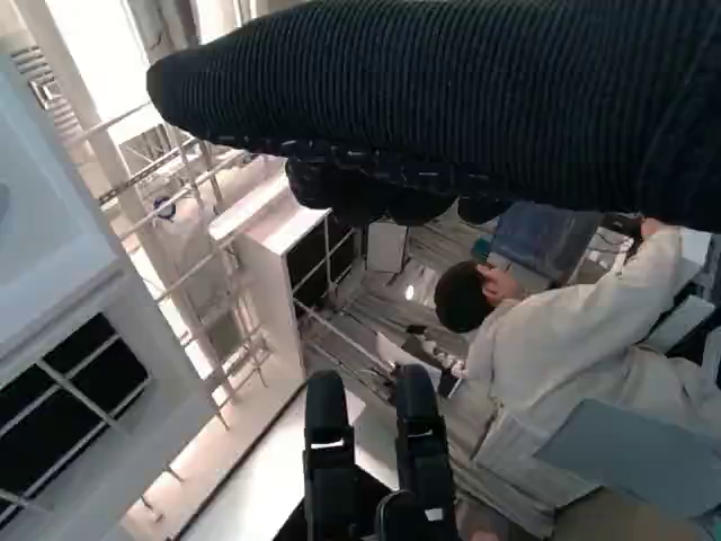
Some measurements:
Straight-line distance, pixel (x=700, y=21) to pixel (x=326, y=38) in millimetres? The straight-line distance between pixel (x=700, y=21) and pixel (x=326, y=38) is 45 millimetres.
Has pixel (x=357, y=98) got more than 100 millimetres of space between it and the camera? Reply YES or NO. NO.
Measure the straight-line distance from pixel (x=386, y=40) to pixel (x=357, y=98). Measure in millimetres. The distance from pixel (x=386, y=40) to pixel (x=357, y=98) is 9 millimetres.
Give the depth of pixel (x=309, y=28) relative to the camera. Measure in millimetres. Seen from the camera, pixel (x=309, y=28) lies at a depth of 67 millimetres.
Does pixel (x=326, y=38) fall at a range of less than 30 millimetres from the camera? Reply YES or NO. NO.
